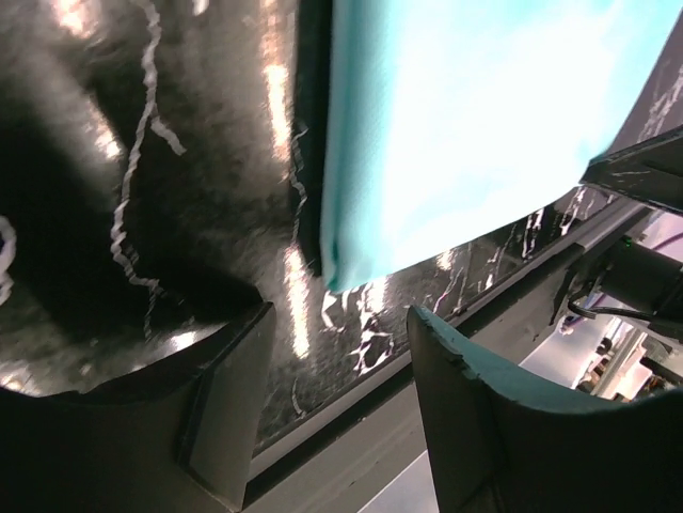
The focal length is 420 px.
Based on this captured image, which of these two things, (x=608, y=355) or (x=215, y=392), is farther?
(x=608, y=355)

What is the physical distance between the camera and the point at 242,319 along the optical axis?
0.123 metres

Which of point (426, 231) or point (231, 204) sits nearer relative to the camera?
point (231, 204)

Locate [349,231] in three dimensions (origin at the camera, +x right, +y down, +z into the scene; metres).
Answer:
(0.002, -0.010, 0.142)

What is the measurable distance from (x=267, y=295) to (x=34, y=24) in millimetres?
96

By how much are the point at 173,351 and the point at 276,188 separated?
0.061 m

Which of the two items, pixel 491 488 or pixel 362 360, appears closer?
pixel 491 488

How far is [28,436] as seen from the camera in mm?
40

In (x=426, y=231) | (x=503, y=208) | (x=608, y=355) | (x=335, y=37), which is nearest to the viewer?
(x=335, y=37)

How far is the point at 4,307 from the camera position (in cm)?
9.4

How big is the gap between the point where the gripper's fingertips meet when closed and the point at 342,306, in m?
0.032

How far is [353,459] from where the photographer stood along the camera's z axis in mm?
270

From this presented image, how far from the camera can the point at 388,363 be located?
24.1 cm

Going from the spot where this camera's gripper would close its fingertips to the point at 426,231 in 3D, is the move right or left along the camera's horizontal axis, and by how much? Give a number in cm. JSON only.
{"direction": "right", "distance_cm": 3.6}

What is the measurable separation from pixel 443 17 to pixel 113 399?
125 mm

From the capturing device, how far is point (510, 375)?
3.30 inches

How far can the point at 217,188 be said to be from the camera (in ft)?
0.378

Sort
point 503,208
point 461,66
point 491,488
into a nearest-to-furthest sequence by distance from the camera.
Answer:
point 491,488 → point 461,66 → point 503,208

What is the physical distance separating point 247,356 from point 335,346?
0.276ft

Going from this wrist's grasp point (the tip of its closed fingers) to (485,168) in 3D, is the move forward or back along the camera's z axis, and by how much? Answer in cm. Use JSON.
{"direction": "forward", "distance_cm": 2.9}

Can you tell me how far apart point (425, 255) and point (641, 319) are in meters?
0.352

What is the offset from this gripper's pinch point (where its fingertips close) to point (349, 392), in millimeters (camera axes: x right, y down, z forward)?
(5, 53, 77)

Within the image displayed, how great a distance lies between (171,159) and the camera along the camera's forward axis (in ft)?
0.338

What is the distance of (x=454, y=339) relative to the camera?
108 mm

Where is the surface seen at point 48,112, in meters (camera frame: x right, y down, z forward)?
(-0.059, -0.030, 0.083)

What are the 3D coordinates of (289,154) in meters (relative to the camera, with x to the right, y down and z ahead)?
(-0.016, -0.032, 0.125)

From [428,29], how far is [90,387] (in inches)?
5.55
